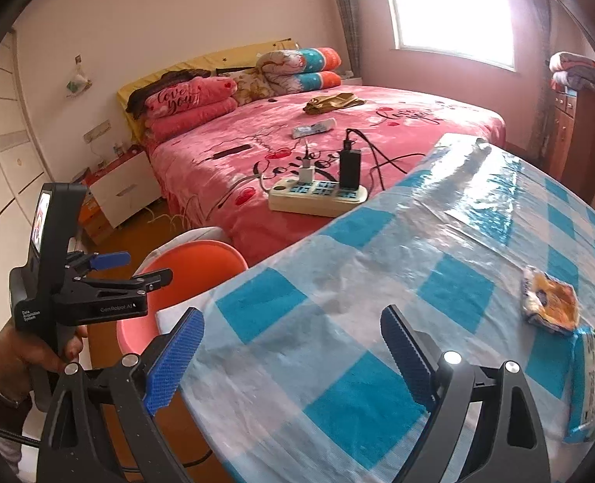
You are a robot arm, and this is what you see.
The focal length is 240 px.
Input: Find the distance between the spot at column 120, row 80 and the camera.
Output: 119.7 centimetres
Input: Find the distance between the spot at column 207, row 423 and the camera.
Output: 10.8 centimetres
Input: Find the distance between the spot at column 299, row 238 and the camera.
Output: 37.1 centimetres
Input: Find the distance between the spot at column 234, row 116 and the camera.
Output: 136.5 centimetres
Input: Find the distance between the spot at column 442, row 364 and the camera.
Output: 6.4 centimetres
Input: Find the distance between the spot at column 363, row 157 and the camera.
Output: 56.1 centimetres
